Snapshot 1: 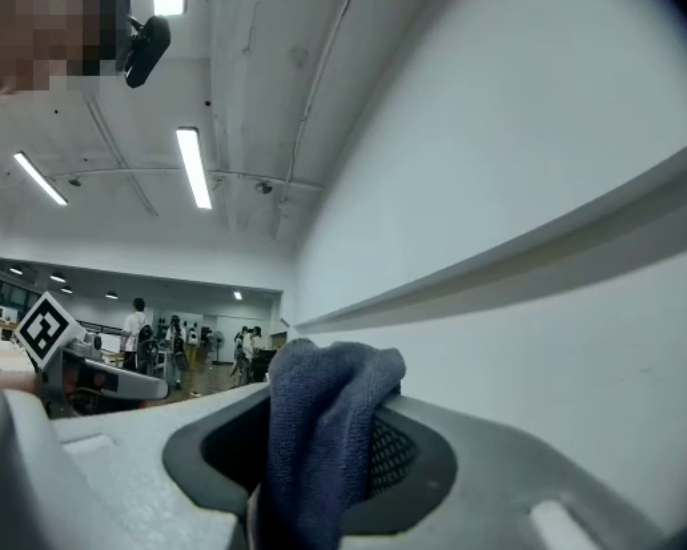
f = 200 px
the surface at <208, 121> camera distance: 1.57 m
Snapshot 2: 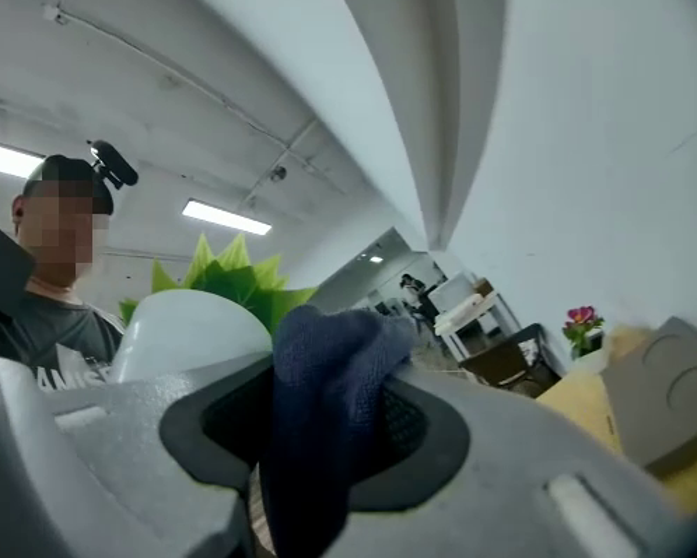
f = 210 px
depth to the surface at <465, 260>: 2.04 m
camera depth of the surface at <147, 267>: 2.49 m
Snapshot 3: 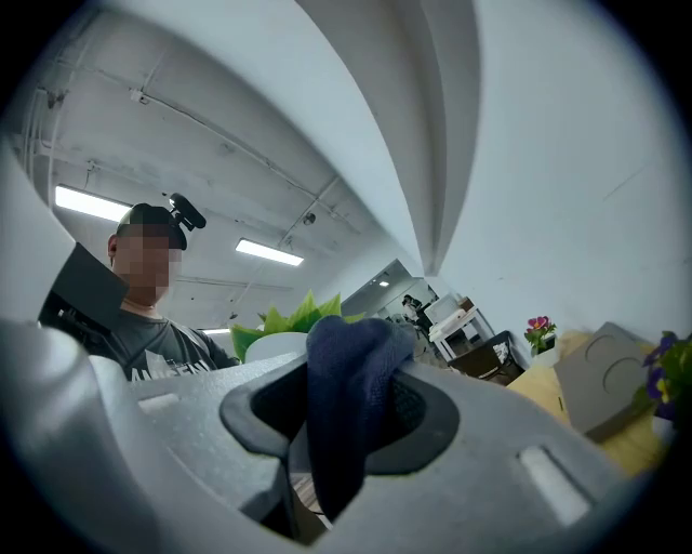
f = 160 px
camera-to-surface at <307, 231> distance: 2.93 m
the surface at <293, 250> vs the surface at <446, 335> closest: the surface at <446, 335>
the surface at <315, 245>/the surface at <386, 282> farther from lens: the surface at <386, 282>
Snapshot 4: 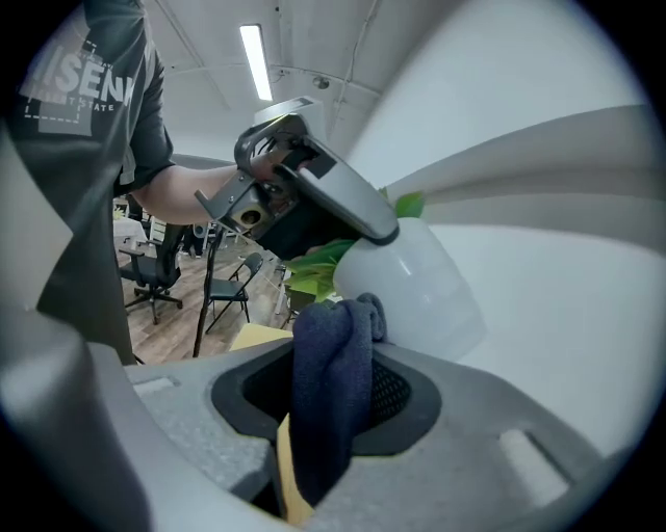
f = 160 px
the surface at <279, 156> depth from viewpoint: 0.11 m
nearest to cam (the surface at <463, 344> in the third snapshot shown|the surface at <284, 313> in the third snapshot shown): the surface at <463, 344> in the third snapshot shown
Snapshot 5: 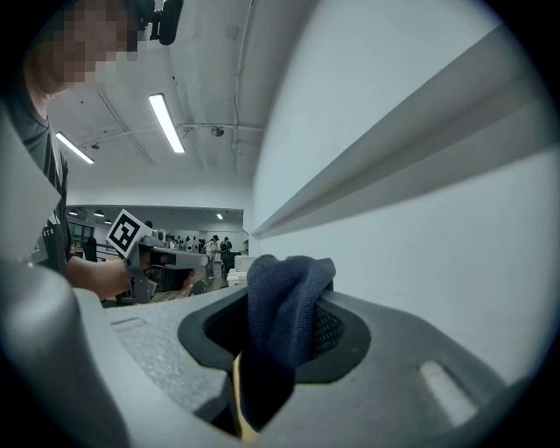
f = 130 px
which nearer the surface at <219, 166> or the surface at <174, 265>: the surface at <174, 265>
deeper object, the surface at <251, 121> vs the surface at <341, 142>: the surface at <251, 121>
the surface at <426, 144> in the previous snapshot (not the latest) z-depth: 0.45 m
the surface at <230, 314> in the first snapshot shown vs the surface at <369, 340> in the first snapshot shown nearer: the surface at <369, 340> in the first snapshot shown
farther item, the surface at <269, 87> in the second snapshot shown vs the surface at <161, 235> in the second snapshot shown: the surface at <161, 235> in the second snapshot shown
